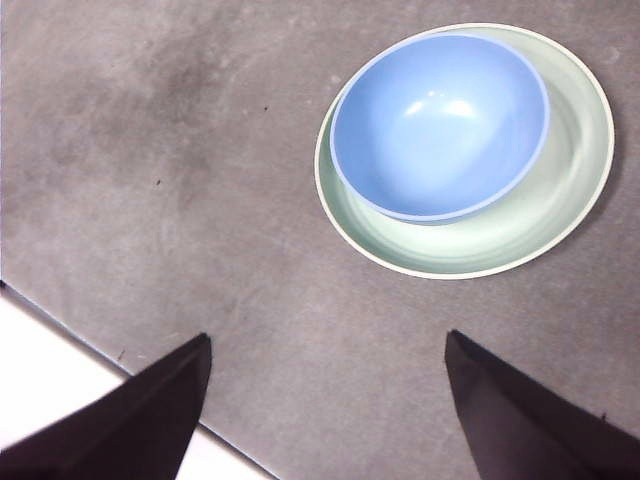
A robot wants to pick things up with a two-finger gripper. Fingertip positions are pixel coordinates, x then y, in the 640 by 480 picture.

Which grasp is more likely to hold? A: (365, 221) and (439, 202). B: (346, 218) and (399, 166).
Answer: B

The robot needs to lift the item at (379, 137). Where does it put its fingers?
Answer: [[485, 112], [575, 112]]

